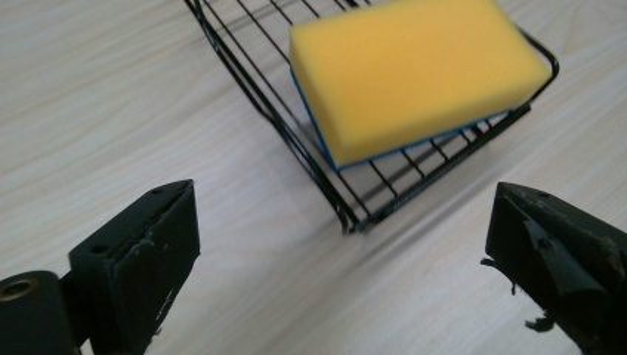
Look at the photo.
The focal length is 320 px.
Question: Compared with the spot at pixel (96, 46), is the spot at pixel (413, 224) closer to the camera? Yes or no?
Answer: yes

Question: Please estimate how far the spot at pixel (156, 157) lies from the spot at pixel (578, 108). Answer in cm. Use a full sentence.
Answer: The vector from the spot at pixel (156, 157) to the spot at pixel (578, 108) has a length of 29.0 cm.

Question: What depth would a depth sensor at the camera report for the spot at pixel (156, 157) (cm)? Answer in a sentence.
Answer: The camera's distance to the spot at pixel (156, 157) comes out to 20.0 cm.

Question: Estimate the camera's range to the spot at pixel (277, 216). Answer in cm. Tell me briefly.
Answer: The spot at pixel (277, 216) sits 19.0 cm from the camera.

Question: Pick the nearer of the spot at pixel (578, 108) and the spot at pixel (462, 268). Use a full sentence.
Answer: Comparing how far the spot at pixel (578, 108) and the spot at pixel (462, 268) are from the camera, the nearer is the spot at pixel (462, 268).

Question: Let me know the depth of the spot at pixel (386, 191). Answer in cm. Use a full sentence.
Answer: The spot at pixel (386, 191) lies at roughly 19.7 cm from the camera.

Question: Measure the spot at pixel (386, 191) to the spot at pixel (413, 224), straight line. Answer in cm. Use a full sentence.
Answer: Going straight from the spot at pixel (386, 191) to the spot at pixel (413, 224) covers 2.5 cm.

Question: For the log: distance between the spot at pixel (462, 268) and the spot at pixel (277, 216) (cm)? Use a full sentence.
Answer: Between the spot at pixel (462, 268) and the spot at pixel (277, 216), the distance is 11.1 cm.

